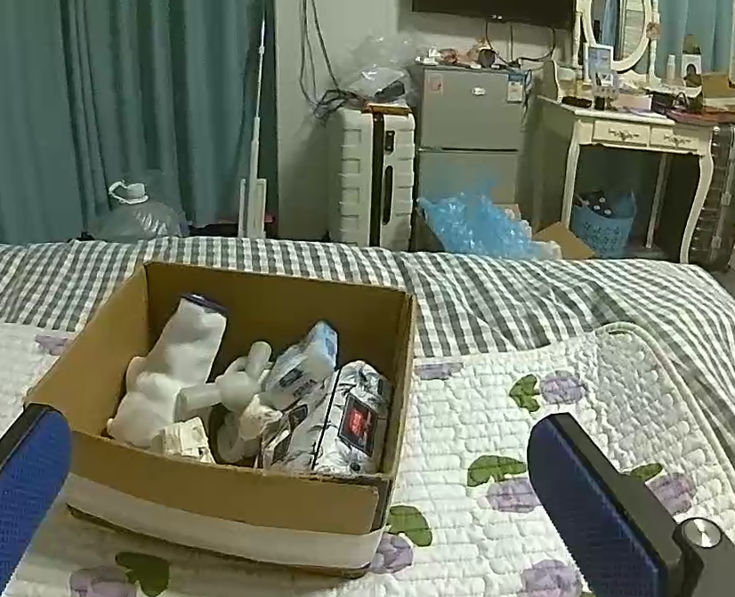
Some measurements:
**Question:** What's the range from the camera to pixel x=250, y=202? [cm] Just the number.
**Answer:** 216.1

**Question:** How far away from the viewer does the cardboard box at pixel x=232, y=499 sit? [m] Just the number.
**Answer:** 0.265

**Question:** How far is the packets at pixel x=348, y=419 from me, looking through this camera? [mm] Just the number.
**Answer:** 314

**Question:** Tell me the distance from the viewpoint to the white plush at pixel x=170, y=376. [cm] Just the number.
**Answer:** 36.3

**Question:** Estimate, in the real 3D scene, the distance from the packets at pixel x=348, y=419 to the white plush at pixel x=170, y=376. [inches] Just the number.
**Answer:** 5.3

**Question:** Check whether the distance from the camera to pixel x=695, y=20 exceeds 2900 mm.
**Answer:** No.

